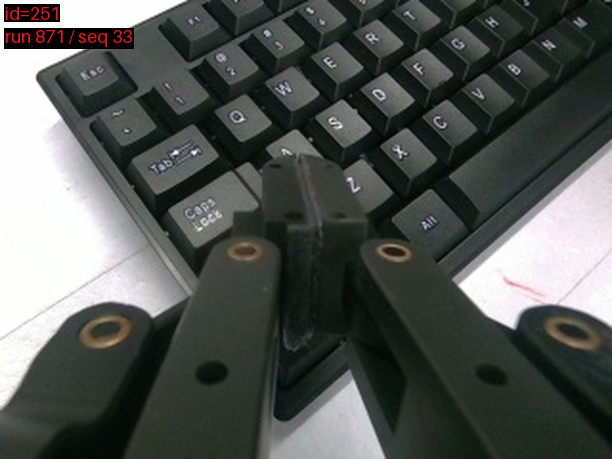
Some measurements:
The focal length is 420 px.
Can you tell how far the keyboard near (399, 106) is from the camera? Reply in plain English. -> Approximately 13.3 centimeters.
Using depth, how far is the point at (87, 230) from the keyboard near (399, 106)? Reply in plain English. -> About 10.5 centimeters, straight-line.
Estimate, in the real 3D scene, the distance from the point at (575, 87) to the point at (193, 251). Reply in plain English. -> About 13.9 centimeters apart.
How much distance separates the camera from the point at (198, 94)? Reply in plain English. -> Somewhere near 12.4 centimeters.
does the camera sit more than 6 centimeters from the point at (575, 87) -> Yes
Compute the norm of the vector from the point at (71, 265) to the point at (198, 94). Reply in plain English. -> Roughly 6.4 centimeters.
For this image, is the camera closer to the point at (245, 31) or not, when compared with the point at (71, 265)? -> No
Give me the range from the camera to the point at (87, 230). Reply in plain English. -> Its depth is about 12.4 centimeters.
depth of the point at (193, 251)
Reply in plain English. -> 10.6 centimeters, roughly.
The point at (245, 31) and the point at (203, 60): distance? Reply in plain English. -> I get 2.2 centimeters.
